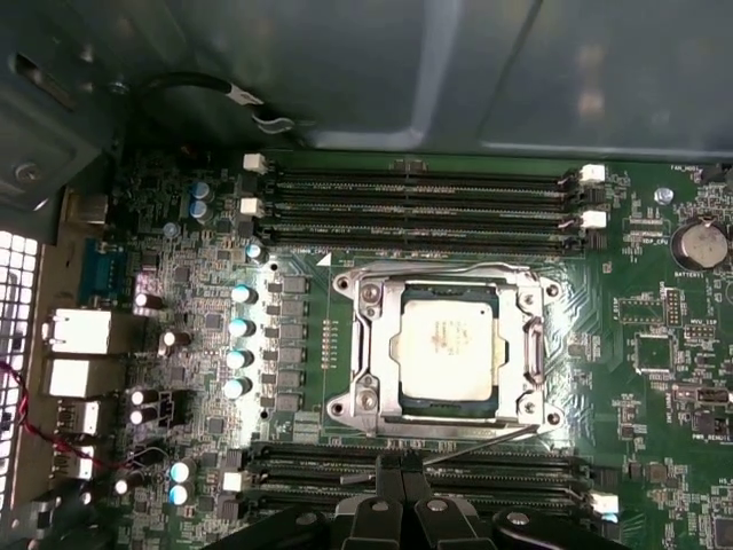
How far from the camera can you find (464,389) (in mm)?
192

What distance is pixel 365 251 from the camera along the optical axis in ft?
0.685

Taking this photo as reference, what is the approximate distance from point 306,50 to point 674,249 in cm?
18.0

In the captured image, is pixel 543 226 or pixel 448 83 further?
pixel 543 226

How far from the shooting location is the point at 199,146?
0.704ft

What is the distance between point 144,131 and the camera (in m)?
0.197

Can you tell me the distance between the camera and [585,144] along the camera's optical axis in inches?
7.97

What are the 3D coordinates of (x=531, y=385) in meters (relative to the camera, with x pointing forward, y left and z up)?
(0.194, -0.072, -0.045)

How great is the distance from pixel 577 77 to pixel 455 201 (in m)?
0.071

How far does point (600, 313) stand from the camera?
203 millimetres

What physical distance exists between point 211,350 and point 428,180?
0.412 feet

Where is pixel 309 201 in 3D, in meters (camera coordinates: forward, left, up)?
(0.208, 0.025, 0.037)

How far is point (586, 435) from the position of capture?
0.196 m

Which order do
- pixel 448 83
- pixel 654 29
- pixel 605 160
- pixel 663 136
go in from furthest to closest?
1. pixel 605 160
2. pixel 663 136
3. pixel 448 83
4. pixel 654 29

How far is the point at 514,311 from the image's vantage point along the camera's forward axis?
19.7 centimetres

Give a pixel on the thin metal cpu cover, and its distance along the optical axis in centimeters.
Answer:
(529, 344), 19.7 centimeters

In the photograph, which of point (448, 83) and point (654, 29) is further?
point (448, 83)

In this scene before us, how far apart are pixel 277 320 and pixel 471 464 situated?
10.5 cm
